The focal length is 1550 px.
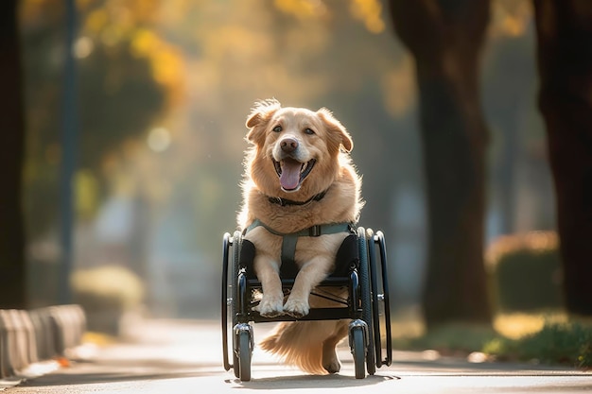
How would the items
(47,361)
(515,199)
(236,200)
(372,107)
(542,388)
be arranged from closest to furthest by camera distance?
1. (542,388)
2. (47,361)
3. (372,107)
4. (515,199)
5. (236,200)

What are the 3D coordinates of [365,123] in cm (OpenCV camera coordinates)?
(214, -227, 4788)

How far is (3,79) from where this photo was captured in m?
19.7

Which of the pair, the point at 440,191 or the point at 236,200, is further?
the point at 236,200

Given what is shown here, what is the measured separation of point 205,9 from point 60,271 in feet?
134

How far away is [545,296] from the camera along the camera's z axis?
3266 cm

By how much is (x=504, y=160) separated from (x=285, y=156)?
44270 millimetres

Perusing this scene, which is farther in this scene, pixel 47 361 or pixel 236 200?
pixel 236 200

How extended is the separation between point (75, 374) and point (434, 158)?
897 centimetres

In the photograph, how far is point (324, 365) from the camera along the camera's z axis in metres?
11.4

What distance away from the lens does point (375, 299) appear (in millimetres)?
10414

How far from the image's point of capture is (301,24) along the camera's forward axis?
139ft

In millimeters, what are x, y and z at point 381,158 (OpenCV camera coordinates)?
(2721, -1233, 49406)

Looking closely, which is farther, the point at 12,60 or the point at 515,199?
the point at 515,199

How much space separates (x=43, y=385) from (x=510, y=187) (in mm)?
43896

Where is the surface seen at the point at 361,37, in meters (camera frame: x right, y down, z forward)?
(1.81, -4.39, 42.69)

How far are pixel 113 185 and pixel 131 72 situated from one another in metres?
5.72

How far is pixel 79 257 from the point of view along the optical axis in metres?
56.4

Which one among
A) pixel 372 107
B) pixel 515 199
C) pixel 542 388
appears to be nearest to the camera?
pixel 542 388

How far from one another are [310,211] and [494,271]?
22546 millimetres

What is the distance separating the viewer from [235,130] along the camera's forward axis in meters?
60.5

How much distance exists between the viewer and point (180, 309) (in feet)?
209

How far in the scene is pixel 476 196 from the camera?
834 inches
